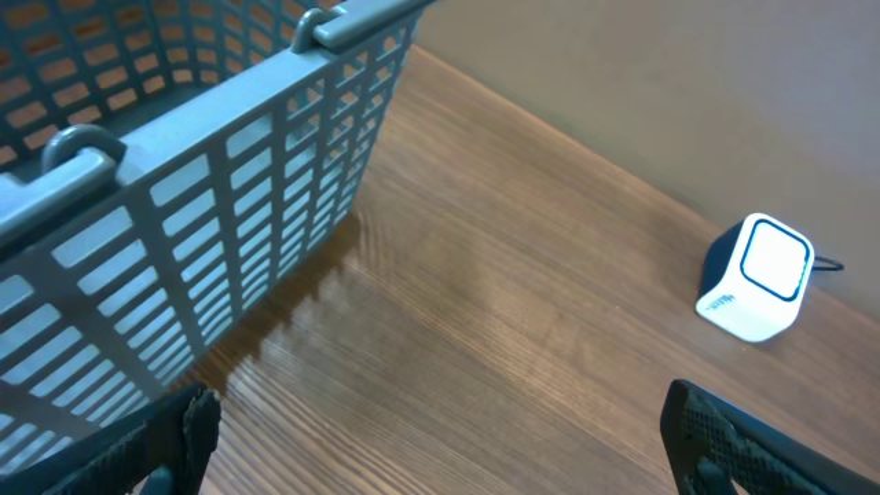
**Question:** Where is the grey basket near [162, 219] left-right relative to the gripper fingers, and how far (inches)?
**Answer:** Approximately 4.4 inches to the left.

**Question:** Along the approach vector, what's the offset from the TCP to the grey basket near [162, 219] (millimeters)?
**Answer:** Roughly 96 millimeters ahead of the tips.

